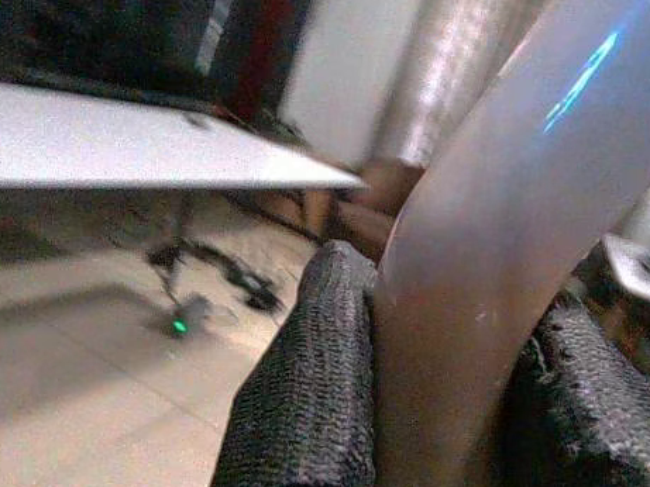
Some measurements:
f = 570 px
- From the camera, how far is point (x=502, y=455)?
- Roughly 7.1 cm.
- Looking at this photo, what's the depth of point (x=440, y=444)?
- Roughly 7.0 cm.
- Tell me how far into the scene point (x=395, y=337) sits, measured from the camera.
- Roughly 7.0 cm.
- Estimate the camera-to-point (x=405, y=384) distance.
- Roughly 7.0 cm.
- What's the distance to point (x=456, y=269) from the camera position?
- Roughly 6.6 cm.
